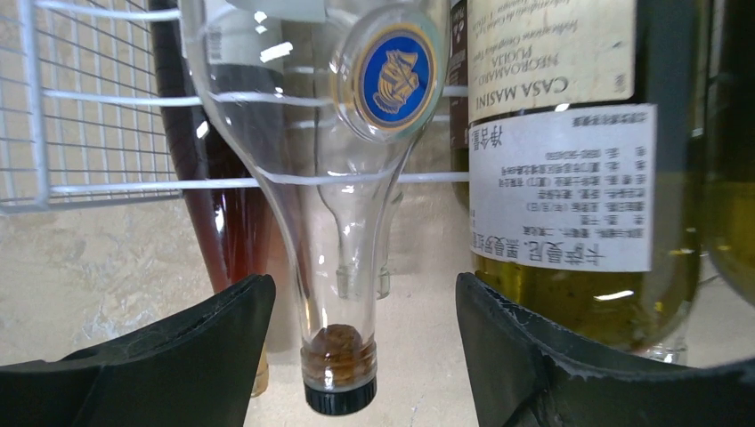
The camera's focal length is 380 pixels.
Input: Measure the sideways offset of the rack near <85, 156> from the jaws. Report lengths in cm.
Output: 23.0cm to the left
Input: How far is the rack beyond where the jaws currently end, along the gripper axis? Report lengths in cm.
Output: around 15.8cm
Input: How much distance separates the camera from the wine bottle near <586, 189>? Report lengths in cm.
Output: around 10.4cm
Input: How far does the dark gold-foiled bottle near <734, 204> sit to either side of the jaws? Report lengths in cm.
Output: 12.3cm to the right
Input: In the left-right direction, how far is the wine bottle near <586, 189> from the fingers? Report lengths in cm.
Output: 6.3cm to the right
Input: How far forward is the dark gold-foiled bottle near <734, 204>, measured from the fingertips along where the gripper points? Report lengths in cm.
Output: around 0.5cm
